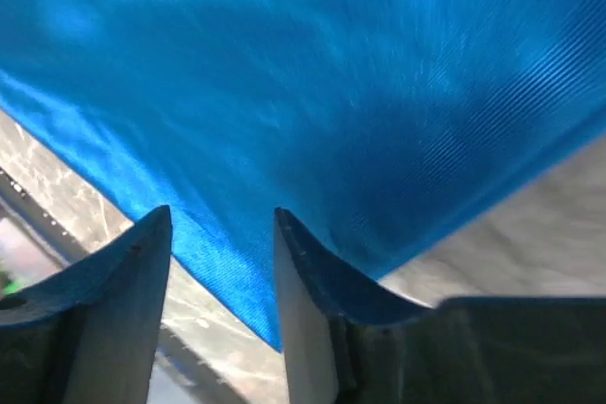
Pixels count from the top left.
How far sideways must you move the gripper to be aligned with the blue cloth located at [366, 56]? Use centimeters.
Right by 3.5 cm

